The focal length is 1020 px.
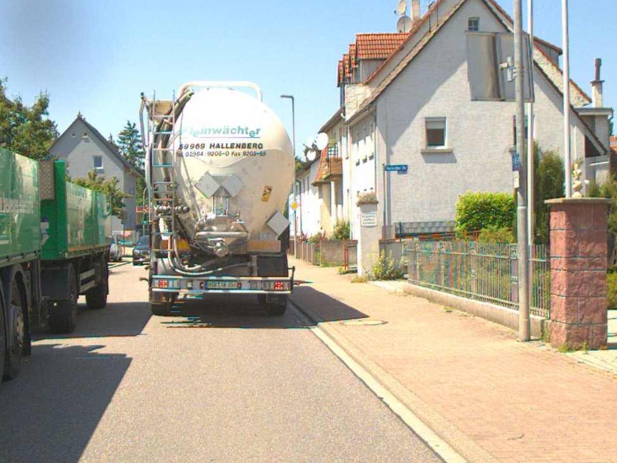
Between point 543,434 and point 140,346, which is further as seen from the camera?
point 140,346

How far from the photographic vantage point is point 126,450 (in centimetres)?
705

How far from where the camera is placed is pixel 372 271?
29.8 metres

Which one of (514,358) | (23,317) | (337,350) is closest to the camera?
(23,317)

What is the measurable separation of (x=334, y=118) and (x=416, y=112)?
13054 millimetres

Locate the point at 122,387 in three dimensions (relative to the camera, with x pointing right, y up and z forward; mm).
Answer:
(-1830, -1462, 9936)

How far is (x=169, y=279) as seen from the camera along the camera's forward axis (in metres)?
16.0

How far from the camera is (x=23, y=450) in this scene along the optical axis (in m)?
6.95

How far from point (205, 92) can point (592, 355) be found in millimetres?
7476

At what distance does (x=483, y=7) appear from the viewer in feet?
150

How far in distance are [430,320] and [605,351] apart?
4448 millimetres

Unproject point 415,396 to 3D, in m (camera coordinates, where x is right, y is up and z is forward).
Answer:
(0.96, -1.44, 9.45)

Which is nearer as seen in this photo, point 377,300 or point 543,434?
point 543,434

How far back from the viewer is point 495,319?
16064 mm

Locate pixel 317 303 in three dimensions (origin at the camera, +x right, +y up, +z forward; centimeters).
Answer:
(17, -141, 2115)

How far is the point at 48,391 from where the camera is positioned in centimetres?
951

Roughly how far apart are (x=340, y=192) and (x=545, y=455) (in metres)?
52.4

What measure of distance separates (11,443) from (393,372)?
15.8 feet

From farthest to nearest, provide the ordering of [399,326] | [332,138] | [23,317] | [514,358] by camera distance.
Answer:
[332,138], [399,326], [514,358], [23,317]

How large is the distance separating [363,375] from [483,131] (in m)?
35.9

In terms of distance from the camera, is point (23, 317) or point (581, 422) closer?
point (581, 422)

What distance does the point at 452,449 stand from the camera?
7359mm

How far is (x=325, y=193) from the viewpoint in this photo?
212 ft
